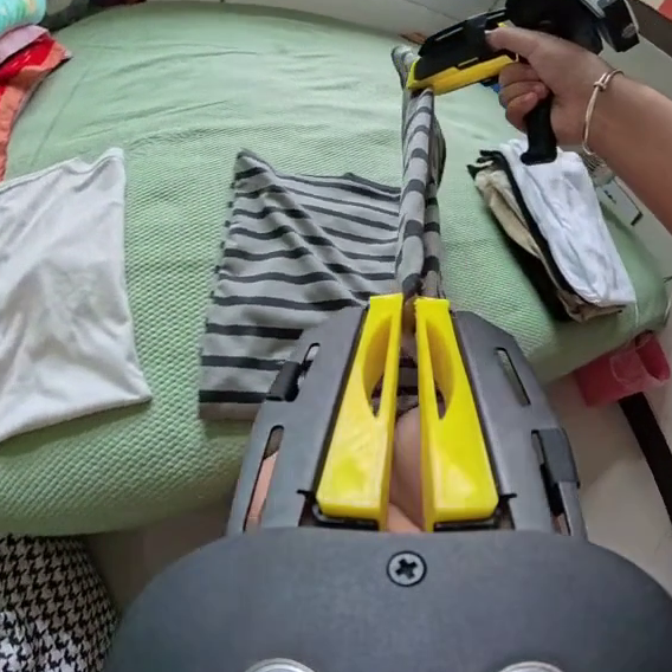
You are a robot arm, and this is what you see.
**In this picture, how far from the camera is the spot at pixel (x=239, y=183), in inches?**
20.9 in

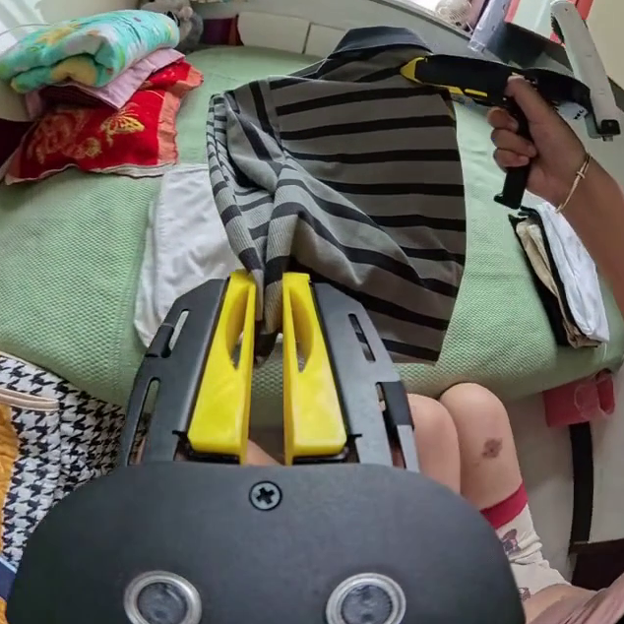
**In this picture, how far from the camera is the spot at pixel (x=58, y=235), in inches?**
16.2 in

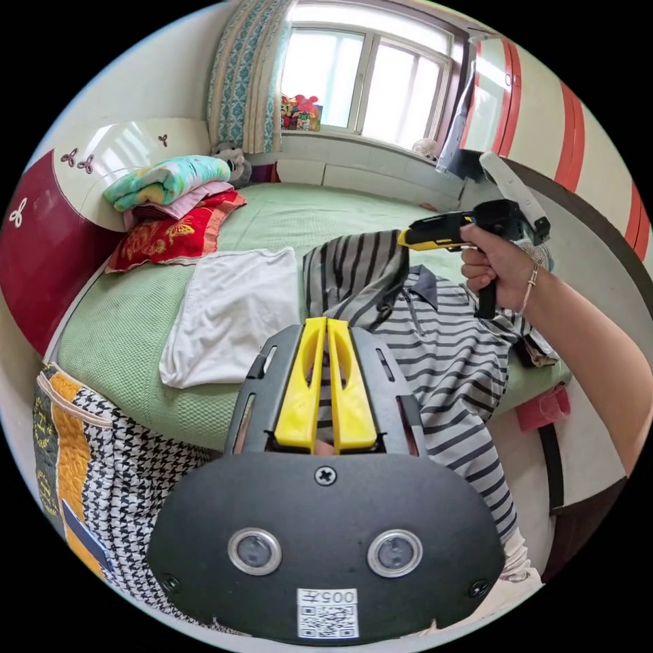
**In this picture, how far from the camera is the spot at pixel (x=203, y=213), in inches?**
24.7 in

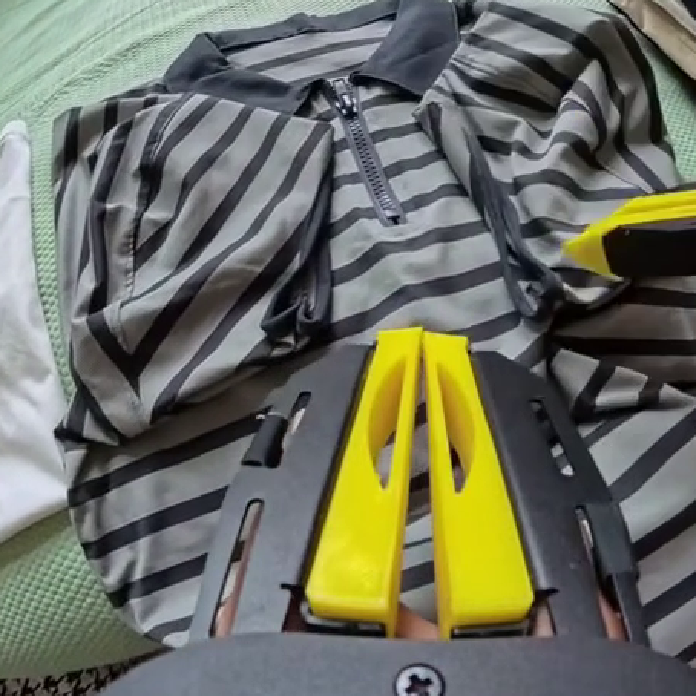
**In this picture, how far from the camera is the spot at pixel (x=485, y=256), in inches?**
12.1 in

